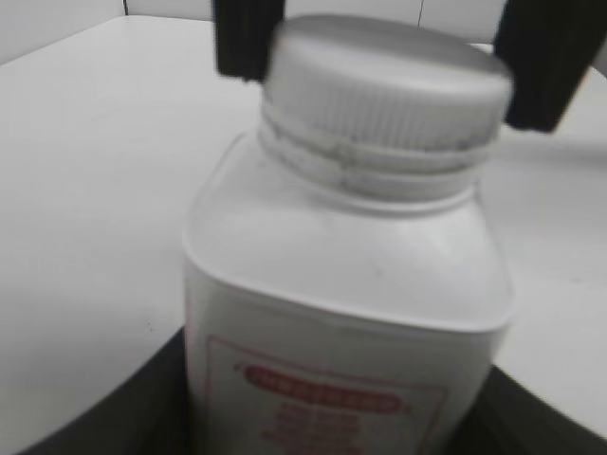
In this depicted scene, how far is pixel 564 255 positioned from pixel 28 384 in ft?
0.822

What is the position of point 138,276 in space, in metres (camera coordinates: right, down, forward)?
(-0.076, 0.030, 0.216)

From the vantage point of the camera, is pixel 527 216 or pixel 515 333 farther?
pixel 527 216

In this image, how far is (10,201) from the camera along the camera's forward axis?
261 millimetres

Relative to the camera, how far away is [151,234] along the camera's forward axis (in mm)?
242

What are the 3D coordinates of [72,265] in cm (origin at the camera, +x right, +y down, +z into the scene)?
(-10.8, 2.5, 22.0)

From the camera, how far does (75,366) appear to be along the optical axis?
0.571 feet

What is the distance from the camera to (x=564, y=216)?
27.9 cm

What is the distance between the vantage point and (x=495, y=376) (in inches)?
3.44

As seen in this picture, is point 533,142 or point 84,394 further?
point 533,142

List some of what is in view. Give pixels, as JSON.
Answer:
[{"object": "white ribbed cap", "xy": [390, 81]}]

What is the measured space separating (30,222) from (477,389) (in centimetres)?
24.0

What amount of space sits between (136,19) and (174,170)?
17.81 inches

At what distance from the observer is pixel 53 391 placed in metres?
0.165

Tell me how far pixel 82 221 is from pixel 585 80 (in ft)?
1.715

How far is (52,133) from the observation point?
33.6cm

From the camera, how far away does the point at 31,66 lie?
1.499ft

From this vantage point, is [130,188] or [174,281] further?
[130,188]
